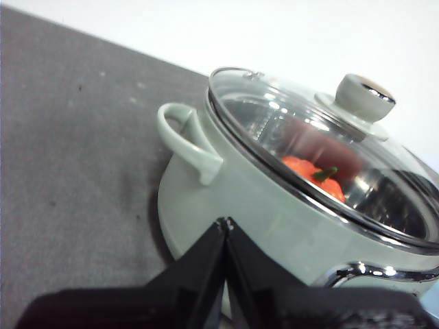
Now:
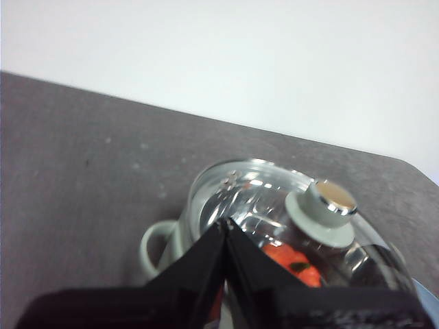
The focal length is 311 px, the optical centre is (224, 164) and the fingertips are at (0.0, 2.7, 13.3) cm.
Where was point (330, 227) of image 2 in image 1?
[366, 118]
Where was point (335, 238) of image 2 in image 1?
[370, 129]
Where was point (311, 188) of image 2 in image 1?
[348, 77]
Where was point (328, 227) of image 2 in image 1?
[363, 119]
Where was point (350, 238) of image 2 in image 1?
[384, 134]
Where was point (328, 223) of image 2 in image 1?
[366, 111]
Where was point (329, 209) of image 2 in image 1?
[371, 92]
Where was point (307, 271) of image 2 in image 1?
[329, 182]
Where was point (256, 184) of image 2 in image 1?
[273, 105]
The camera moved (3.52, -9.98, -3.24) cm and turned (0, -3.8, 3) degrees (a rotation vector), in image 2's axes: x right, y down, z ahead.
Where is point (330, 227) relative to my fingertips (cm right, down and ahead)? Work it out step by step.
Match in image 1: (366, 118)
Lens distortion: small
Without the rotation = (366, 118) rotated by (0, 3.8, -3) degrees = (389, 108)
Parallax in y = 108 - 227 = -119 px
Pixels from centre = 108 - 164 = -56 px
Depth = (focal length · move down - pixels from centre · move ahead) / parallax = (311 · (-9.98) - (-56) · (-3.24)) / (-119) = (-3103.78 - 181.44) / (-119) = -3285.22 / (-119) = 27.6 cm
Right of the camera = (x - centre x) · depth / focal length = (330 - 224) · 27.6 / 311 = 9.4 cm
Down from the camera = (y - centre y) · depth / focal length = (227 - 164) · 27.6 / 311 = 5.6 cm
From the fingertips = (right, down, depth) - fingertips = (9.4, 5.6, 27.6) - (0.0, 2.7, 13.3) = (9.4, 2.9, 14.3) cm
Between the fingers? no
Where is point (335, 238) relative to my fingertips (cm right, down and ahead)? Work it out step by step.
Match in image 1: (370, 129)
Lens distortion: small
Without the rotation = (370, 129) rotated by (0, 3.8, -3) degrees = (394, 119)
Parallax in y = 119 - 238 = -119 px
Pixels from centre = 119 - 164 = -45 px
Depth = (focal length · move down - pixels from centre · move ahead) / parallax = (311 · (-9.98) - (-45) · (-3.24)) / (-119) = (-3103.78 - 145.8) / (-119) = -3249.58 / (-119) = 27.3 cm
Right of the camera = (x - centre x) · depth / focal length = (335 - 224) · 27.3 / 311 = 9.7 cm
Down from the camera = (y - centre y) · depth / focal length = (238 - 164) · 27.3 / 311 = 6.5 cm
From the fingertips = (right, down, depth) - fingertips = (9.7, 6.5, 27.3) - (0.0, 2.7, 13.3) = (9.7, 3.8, 14.0) cm
Between the fingers? no
